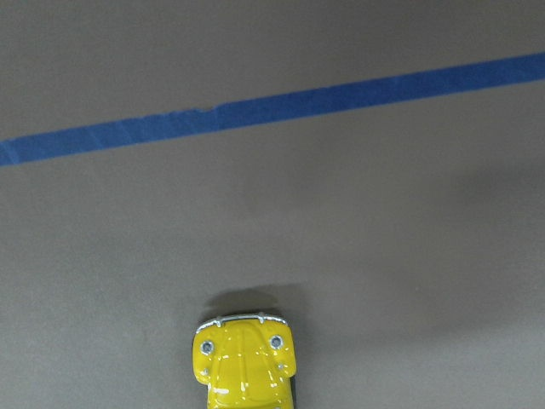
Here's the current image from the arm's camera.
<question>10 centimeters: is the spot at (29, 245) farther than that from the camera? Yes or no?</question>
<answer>yes</answer>
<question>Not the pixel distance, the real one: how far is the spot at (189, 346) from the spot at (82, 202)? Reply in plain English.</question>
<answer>I get 9.2 centimeters.</answer>
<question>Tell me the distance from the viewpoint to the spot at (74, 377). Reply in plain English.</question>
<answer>The camera is 21.1 centimeters from the spot at (74, 377).</answer>
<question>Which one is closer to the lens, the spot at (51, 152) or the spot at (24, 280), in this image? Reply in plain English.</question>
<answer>I'd say the spot at (51, 152).</answer>
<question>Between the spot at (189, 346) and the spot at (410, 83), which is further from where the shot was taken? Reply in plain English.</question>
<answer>The spot at (189, 346) is the more distant one.</answer>
